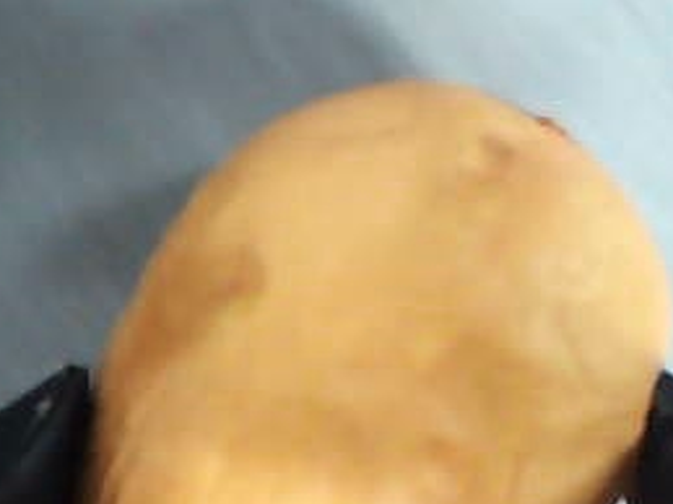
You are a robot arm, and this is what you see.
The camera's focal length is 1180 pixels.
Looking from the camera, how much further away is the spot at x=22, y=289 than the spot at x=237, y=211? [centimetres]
About 5.1 centimeters.
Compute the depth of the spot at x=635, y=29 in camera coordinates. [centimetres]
About 16.0 centimeters.
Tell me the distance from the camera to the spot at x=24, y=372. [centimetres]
About 16.3 centimeters.
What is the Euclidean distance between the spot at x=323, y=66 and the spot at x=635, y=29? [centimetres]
About 4.4 centimeters.
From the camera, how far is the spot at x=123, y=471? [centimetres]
About 10.4 centimeters.
